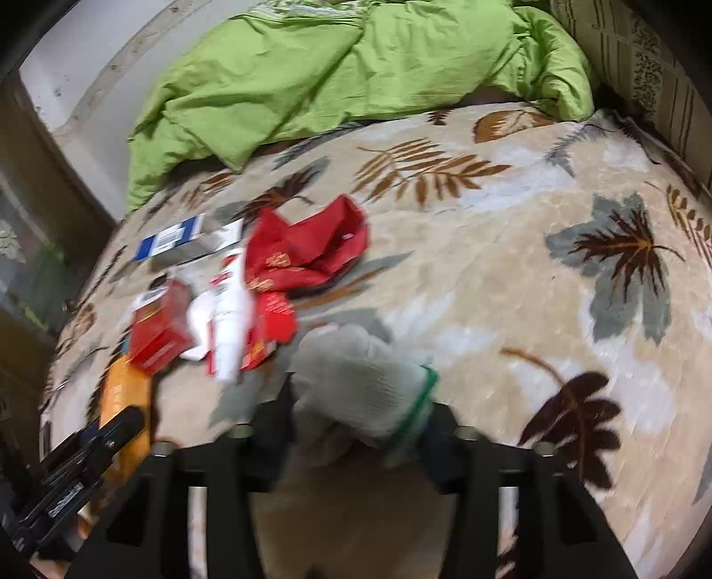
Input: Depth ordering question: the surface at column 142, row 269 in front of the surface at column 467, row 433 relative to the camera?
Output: no
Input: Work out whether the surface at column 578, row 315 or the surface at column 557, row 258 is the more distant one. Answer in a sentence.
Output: The farther one is the surface at column 557, row 258.
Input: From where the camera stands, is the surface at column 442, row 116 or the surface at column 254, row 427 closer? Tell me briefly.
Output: The surface at column 254, row 427.
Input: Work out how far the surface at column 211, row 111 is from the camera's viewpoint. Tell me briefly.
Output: 12.8 inches.
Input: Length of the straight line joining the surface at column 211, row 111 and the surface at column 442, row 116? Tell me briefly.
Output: About 14.6 inches apart.
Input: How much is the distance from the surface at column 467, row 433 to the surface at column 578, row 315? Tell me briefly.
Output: Estimated: 4.1 inches.
